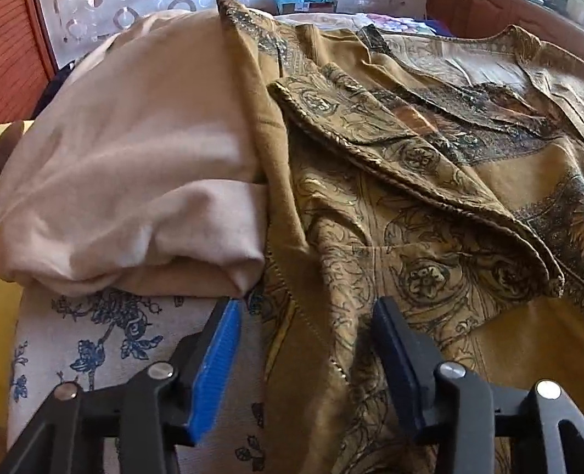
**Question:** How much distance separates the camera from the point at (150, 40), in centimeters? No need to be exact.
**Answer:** It's roughly 18 centimeters from the lens.

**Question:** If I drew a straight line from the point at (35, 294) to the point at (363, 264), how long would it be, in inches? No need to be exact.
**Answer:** Roughly 6 inches in a straight line.

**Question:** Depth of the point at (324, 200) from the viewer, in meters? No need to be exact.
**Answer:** I'd say 0.14 meters.

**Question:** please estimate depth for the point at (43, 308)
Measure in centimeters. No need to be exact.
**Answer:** That's 12 centimeters.

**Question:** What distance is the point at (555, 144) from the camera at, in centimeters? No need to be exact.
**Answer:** Approximately 18 centimeters.

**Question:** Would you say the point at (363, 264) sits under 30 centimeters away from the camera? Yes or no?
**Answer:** yes

